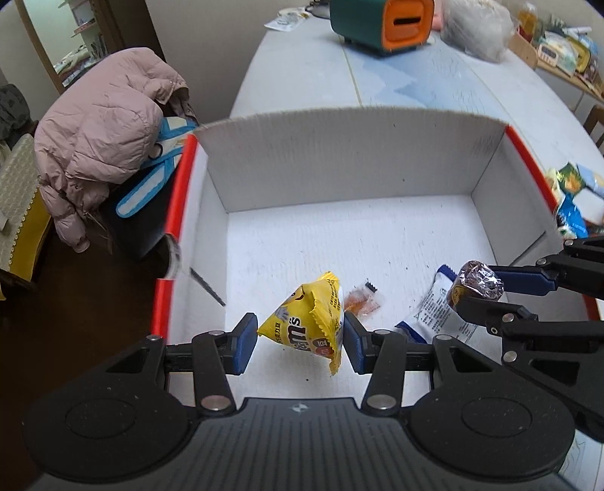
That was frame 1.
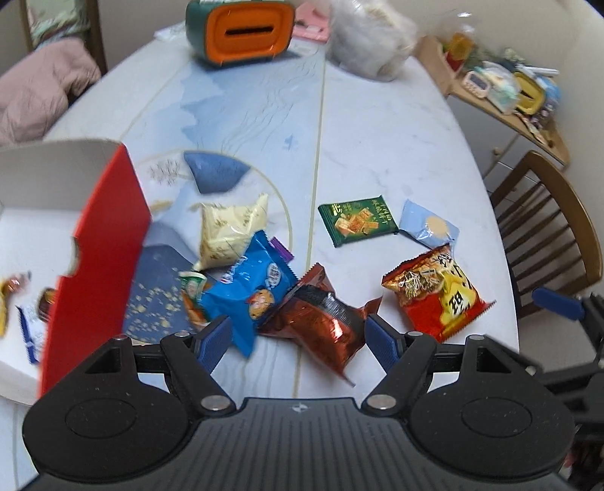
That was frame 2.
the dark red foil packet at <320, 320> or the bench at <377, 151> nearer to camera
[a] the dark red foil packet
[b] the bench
[a]
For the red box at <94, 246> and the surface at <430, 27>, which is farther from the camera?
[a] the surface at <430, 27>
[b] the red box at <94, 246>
[a]
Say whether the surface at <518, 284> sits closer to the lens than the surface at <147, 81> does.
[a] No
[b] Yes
[a]
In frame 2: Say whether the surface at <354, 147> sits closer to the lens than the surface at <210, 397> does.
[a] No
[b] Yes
[a]
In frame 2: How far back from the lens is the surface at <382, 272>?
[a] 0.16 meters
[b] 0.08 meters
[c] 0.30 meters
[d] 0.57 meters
[c]
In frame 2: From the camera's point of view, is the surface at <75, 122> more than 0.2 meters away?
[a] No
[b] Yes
[b]
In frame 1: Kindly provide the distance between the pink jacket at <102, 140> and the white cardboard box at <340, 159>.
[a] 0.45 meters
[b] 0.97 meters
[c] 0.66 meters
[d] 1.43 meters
[c]
